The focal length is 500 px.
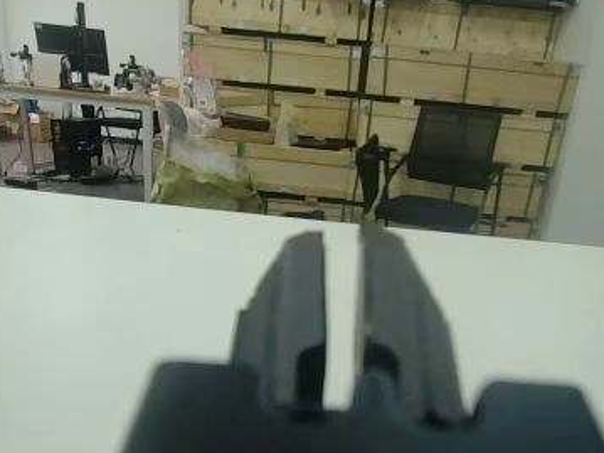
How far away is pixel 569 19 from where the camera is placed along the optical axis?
7.864 feet

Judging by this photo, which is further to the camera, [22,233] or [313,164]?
[313,164]

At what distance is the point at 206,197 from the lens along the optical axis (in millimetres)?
2239

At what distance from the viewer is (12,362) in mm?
293

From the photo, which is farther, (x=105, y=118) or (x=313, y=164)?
(x=105, y=118)

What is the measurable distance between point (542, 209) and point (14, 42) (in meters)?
3.856

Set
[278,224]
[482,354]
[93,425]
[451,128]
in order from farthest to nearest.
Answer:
[451,128] → [278,224] → [482,354] → [93,425]

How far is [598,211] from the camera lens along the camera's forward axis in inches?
88.44

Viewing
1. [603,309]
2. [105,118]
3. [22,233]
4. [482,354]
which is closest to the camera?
[482,354]

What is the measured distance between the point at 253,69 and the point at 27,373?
2560 millimetres

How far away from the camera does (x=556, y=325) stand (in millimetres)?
374

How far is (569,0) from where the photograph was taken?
2.386 metres

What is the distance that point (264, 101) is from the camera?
8.867ft

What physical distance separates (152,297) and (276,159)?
2376 mm

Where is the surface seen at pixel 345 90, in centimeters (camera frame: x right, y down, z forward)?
(22.7, -69.3, 262.2)

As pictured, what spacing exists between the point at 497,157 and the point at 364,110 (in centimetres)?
72.2

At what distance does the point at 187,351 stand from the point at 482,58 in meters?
2.515

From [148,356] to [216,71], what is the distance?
2589 mm

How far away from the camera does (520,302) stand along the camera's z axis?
422mm

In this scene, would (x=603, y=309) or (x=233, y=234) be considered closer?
(x=603, y=309)

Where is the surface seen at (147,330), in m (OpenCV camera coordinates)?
(-0.104, 0.071, 0.338)

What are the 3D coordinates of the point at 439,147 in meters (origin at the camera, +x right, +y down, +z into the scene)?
(0.671, -0.384, 2.424)

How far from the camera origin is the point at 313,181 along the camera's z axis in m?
2.720
